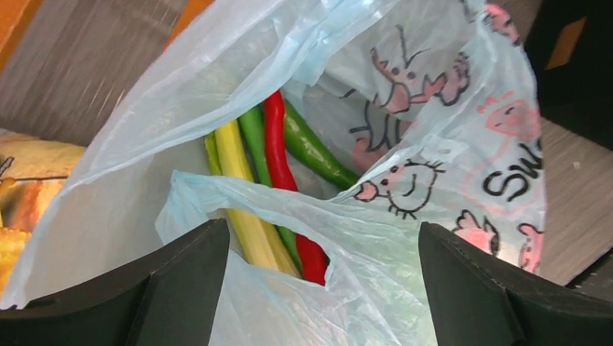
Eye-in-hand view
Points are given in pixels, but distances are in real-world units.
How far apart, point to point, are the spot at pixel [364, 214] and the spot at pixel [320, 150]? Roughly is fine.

Approximately 10 cm.

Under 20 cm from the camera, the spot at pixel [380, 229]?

No.

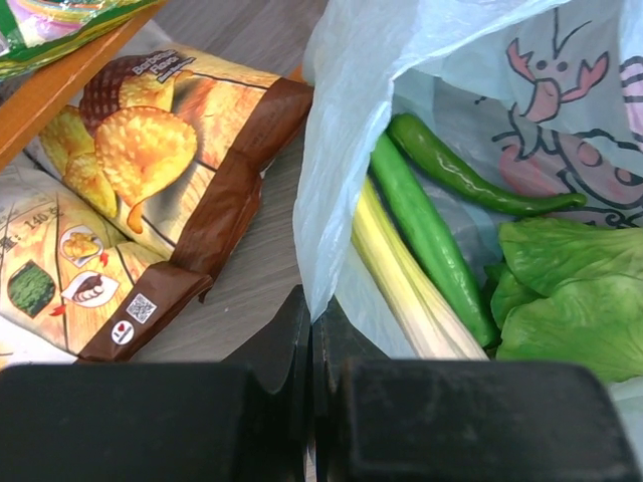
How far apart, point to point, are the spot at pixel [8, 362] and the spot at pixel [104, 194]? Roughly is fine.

Approximately 12 cm.

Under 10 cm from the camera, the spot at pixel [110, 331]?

No.

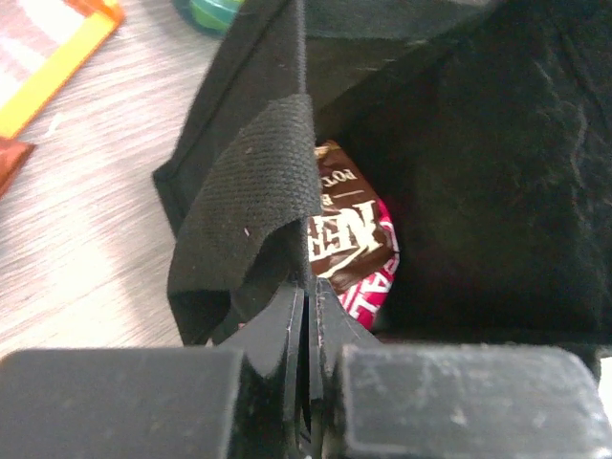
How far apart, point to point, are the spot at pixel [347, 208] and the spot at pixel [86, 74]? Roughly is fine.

Approximately 28 cm.

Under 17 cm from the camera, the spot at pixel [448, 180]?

No.

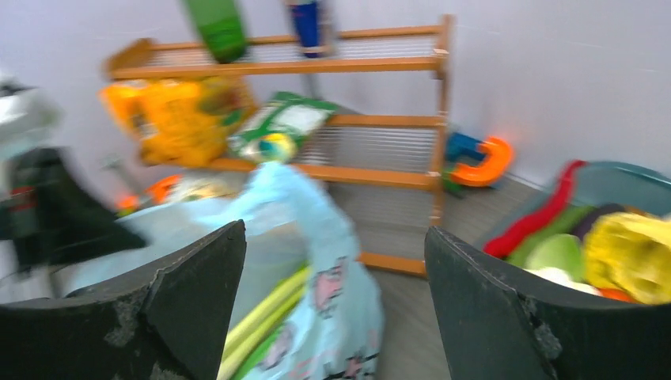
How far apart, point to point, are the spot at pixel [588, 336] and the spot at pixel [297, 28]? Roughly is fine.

Approximately 41 cm.

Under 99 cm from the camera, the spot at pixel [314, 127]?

Yes.

